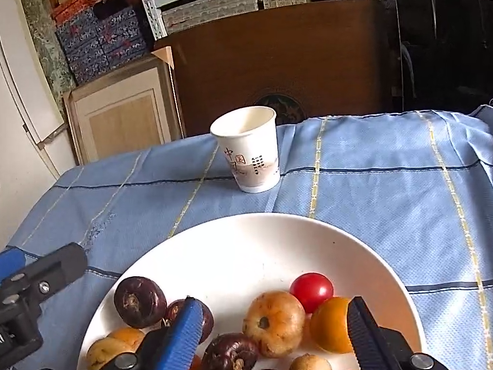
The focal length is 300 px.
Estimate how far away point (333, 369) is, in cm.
18.8
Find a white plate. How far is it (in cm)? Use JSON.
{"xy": [255, 246], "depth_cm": 26.5}
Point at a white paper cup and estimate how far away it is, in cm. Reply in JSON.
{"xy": [248, 149], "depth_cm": 30.5}
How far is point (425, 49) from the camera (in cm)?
77.5
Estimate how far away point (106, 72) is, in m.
1.095
